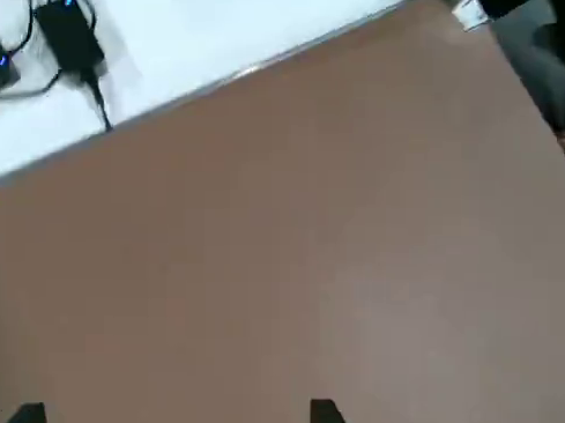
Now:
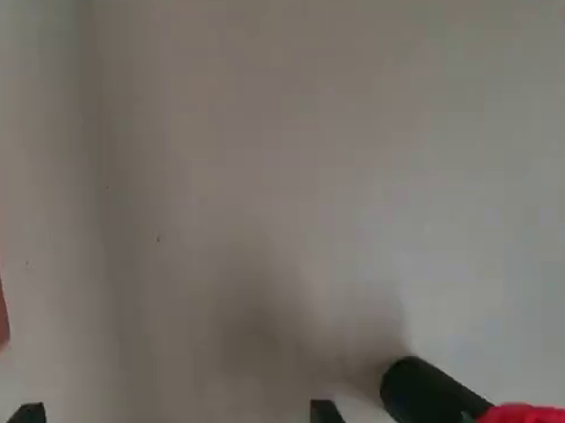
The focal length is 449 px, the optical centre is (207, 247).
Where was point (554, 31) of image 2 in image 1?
[462, 140]
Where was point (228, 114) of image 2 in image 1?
[126, 350]
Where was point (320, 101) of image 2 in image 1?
[234, 296]
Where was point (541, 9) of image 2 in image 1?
[439, 122]
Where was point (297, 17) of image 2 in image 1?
[175, 209]
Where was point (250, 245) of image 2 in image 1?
out of view
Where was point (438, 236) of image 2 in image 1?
[433, 411]
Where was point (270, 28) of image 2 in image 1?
[147, 230]
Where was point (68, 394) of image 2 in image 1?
out of view
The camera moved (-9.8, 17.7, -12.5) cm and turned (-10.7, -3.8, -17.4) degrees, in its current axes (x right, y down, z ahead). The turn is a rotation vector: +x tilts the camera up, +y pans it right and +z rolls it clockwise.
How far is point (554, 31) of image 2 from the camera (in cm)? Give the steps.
In image 1: (462, 140)
Lens distortion: small
Corrected for the turn = (462, 140) rotated by (10.7, 3.8, 17.4) degrees = (552, 137)
Parallax in y = 137 − 31 = 106 px
Pixels from centre = 137 − 247 = -110 px
Depth = (focal length × move down − pixels from centre × move ahead) / parallax = (449 × 17.7 − (-110) × (-12.5)) / 106 = (7947.3 − 1375) / 106 = 6572.3 / 106 = 62.0 cm
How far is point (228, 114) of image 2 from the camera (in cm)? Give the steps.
In image 1: (126, 350)
Lens distortion: small
Corrected for the turn = (126, 350) rotated by (10.7, 3.8, 17.4) degrees = (144, 242)
Parallax in y = 242 − 114 = 128 px
Pixels from centre = 242 − 247 = -5 px
Depth = (focal length × move down − pixels from centre × move ahead) / parallax = (449 × 17.7 − (-5) × (-12.5)) / 128 = (7947.3 − 62.5) / 128 = 7884.8 / 128 = 61.6 cm
